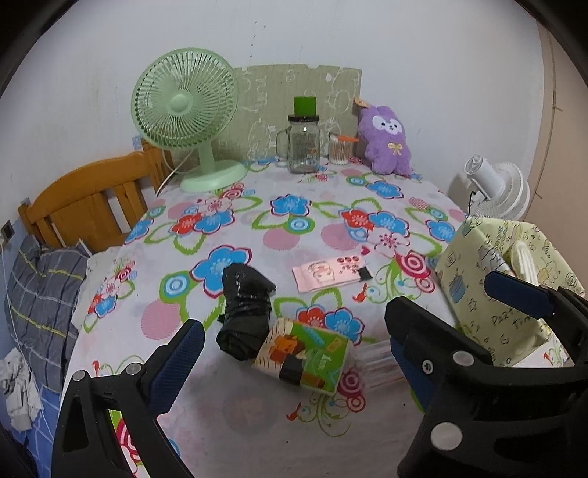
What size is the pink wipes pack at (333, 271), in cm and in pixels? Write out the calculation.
Physical size ≈ 8.8 cm
Endpoints: (295, 279), (365, 265)
Apparent size = √((365 - 295)² + (279 - 265)²) = 71 px
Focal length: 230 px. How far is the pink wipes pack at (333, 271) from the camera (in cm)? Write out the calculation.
Depth = focal length × physical size / apparent size = 230 × 8.8 / 71 = 28.5 cm
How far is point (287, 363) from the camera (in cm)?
17.1
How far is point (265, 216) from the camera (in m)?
0.371
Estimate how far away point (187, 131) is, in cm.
33.8
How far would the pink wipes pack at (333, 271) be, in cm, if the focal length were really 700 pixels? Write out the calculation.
Depth = focal length × physical size / apparent size = 700 × 8.8 / 71 = 86.8 cm
